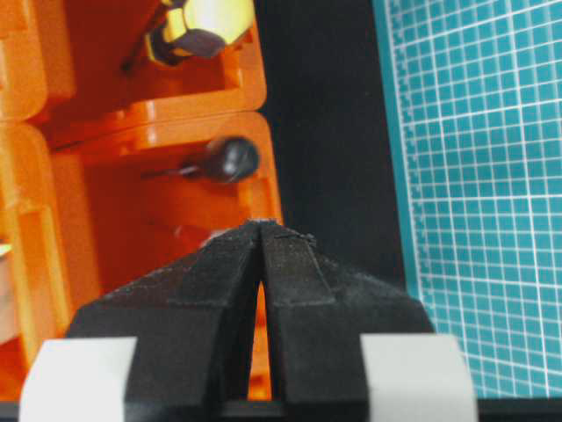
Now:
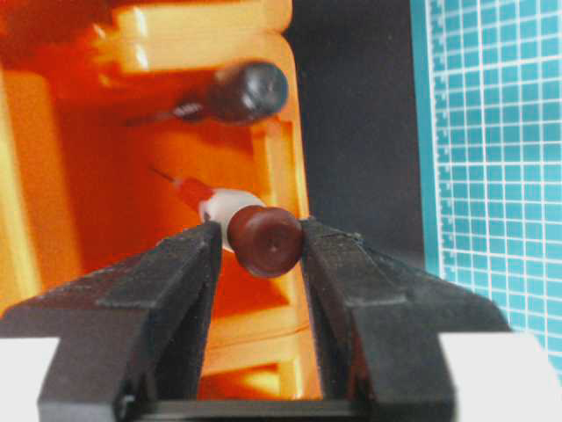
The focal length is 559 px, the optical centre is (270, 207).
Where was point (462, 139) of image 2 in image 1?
[430, 178]
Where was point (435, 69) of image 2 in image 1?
[404, 121]
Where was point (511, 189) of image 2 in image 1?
[472, 220]
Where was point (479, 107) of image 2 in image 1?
[441, 152]
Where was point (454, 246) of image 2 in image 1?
[429, 271]
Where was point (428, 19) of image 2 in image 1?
[396, 80]
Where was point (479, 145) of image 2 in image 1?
[444, 183]
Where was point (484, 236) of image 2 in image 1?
[453, 261]
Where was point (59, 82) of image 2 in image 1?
[88, 151]
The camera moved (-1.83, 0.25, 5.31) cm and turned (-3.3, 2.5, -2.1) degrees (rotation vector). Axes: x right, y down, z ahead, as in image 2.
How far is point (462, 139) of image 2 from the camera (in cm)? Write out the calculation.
In image 1: (430, 178)
Lens distortion: small
Corrected for the turn = (430, 178) rotated by (3.3, -2.5, 2.1) degrees = (406, 152)
Shift in x = 406 - 462 = -56 px
Pixels from centre = 406 - 270 = 136 px
Depth = (focal length × move right - pixels from centre × move ahead) / shift = (559 × (-1.83) - 136 × 5.31) / (-56) = (-1022.97 - 722.16) / (-56) = -1745.13 / (-56) = 31.2 cm
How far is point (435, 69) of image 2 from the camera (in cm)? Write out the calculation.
In image 1: (404, 121)
Lens distortion: small
Corrected for the turn = (404, 121) rotated by (3.3, -2.5, 2.1) degrees = (383, 93)
Shift in x = 383 - 435 = -52 px
Pixels from centre = 383 - 270 = 113 px
Depth = (focal length × move right - pixels from centre × move ahead) / shift = (559 × (-1.83) - 113 × 5.31) / (-52) = (-1022.97 - 600.03) / (-52) = -1623 / (-52) = 31.2 cm
